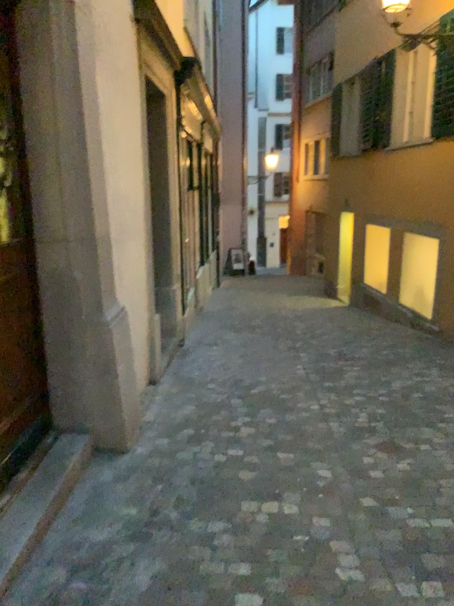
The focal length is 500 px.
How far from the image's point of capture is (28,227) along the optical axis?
2553mm

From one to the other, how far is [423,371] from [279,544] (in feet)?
10.9

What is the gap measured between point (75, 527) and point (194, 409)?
1.64 m

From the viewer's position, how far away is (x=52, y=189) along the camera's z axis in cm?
264

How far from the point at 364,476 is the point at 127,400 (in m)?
1.44

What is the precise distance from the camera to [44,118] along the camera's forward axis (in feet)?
8.38

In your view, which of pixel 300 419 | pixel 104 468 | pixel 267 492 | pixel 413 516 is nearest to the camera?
pixel 413 516

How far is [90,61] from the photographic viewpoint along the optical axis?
2666 mm

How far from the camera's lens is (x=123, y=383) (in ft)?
9.89

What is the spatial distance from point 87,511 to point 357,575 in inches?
48.1

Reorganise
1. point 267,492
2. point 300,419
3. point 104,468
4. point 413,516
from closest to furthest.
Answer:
point 413,516 < point 267,492 < point 104,468 < point 300,419

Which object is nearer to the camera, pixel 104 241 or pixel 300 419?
pixel 104 241

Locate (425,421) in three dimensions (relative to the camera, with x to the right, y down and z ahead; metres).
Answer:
(1.45, 0.91, 3.68)

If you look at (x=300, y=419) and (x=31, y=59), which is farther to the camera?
(x=300, y=419)

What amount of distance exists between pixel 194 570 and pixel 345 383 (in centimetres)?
291

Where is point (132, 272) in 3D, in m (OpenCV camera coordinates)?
(-0.69, -0.18, 3.71)

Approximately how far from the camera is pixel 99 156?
9.18 feet

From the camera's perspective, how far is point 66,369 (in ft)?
9.38

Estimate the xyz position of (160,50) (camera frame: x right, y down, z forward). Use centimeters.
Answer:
(-57, -215, 440)

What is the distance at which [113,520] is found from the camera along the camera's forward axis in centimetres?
229

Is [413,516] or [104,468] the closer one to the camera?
[413,516]

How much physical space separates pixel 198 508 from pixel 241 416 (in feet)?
4.25

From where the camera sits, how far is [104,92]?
326 cm
